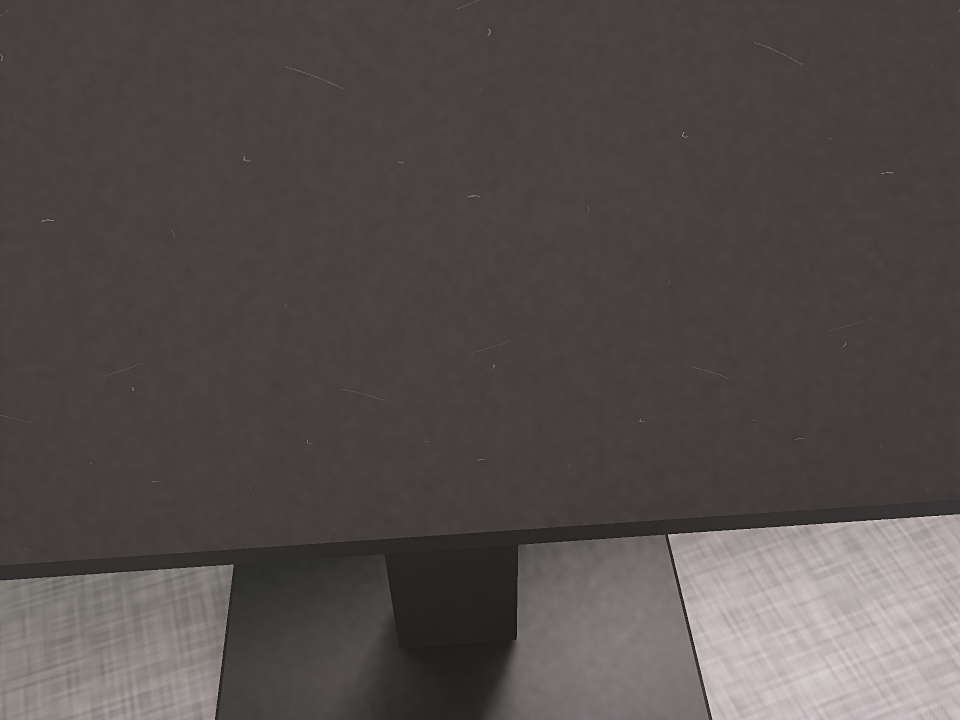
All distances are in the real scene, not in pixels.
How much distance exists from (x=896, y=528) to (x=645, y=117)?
1.139ft

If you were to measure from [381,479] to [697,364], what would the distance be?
118 millimetres

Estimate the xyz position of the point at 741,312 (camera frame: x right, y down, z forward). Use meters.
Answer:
(0.081, -0.015, 0.307)

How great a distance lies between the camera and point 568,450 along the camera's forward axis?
350 millimetres

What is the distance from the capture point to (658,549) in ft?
1.632

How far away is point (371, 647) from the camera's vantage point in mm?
463

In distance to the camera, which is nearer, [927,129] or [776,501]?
[927,129]

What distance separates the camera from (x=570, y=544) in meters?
0.500

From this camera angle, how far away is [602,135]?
258 mm

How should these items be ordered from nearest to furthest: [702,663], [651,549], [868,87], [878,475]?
[868,87], [878,475], [702,663], [651,549]

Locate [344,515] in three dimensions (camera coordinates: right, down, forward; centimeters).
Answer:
(-5.0, 5.8, 36.8)

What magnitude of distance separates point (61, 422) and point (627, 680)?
0.270m

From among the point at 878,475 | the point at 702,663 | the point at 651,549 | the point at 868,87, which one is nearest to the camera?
the point at 868,87

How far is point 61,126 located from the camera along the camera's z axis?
245mm

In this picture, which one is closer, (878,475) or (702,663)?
(878,475)

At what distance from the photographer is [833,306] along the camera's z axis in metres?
0.308

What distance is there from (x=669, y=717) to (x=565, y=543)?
0.327 feet

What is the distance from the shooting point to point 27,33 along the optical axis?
22.8cm

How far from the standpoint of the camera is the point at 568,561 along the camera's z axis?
0.493m

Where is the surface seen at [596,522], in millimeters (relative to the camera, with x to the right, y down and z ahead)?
(45, 63, 383)

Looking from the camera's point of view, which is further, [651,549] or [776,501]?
[651,549]

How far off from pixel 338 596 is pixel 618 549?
141 millimetres

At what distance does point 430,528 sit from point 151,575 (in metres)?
0.199
